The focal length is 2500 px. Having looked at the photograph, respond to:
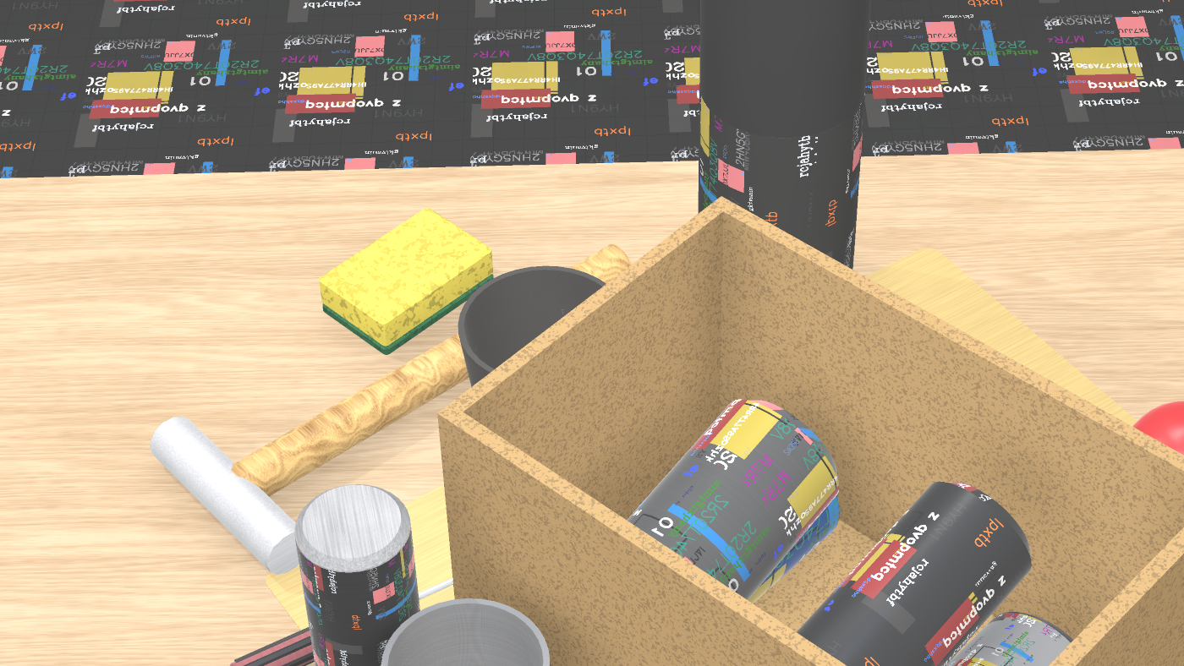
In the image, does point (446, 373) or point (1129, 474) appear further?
point (446, 373)

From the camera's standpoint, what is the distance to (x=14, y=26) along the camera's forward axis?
10.039 feet

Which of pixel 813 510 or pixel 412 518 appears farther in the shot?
pixel 412 518

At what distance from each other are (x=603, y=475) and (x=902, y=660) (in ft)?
0.715

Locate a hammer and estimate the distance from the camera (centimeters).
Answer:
(315, 441), 133.0 centimeters

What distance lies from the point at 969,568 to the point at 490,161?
1.777 m

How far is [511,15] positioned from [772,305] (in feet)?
6.084

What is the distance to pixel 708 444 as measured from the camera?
1.164 metres

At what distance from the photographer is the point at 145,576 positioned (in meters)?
1.295

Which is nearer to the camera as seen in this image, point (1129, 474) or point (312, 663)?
point (1129, 474)

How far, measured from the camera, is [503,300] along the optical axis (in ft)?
4.245

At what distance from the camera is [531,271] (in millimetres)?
1290

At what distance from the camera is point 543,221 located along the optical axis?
58.61 inches

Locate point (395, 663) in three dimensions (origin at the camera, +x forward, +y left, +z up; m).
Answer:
(1.161, 0.091, -0.153)

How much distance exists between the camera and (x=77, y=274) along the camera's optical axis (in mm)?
1464

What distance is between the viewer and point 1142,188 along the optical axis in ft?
4.916

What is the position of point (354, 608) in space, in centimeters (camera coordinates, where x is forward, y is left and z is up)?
(114.1, 10.8, -12.6)

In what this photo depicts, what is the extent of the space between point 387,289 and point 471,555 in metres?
0.261
